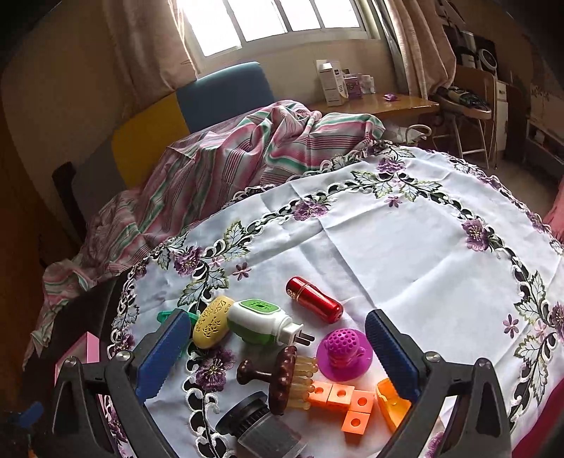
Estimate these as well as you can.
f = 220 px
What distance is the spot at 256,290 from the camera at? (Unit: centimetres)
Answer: It's roughly 28.2 cm from the lens.
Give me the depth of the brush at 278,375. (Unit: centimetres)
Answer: Roughly 14.4 cm from the viewpoint.
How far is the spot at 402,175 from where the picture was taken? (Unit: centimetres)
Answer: Around 35.0 cm.
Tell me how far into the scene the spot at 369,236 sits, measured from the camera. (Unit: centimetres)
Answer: It's roughly 28.0 cm from the lens.
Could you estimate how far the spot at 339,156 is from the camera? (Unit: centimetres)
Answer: 42.2 cm, roughly.
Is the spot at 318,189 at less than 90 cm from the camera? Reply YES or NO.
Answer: YES
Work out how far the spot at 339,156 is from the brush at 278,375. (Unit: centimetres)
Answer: Roughly 42.3 cm.
